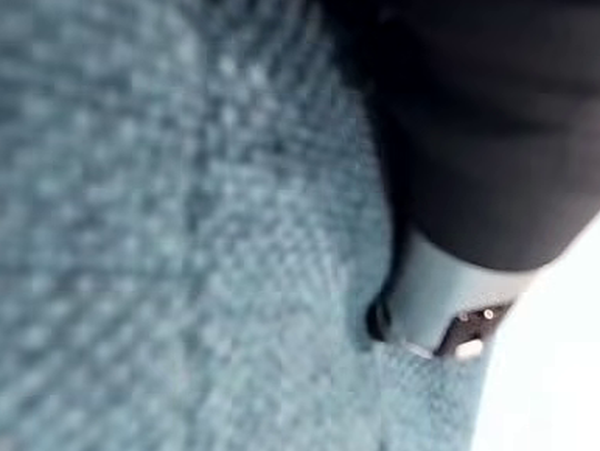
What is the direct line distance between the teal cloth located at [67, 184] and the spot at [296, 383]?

approx 4 cm

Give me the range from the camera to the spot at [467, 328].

Somewhere near 8 cm.

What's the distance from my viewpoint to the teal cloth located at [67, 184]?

About 4 cm from the camera.

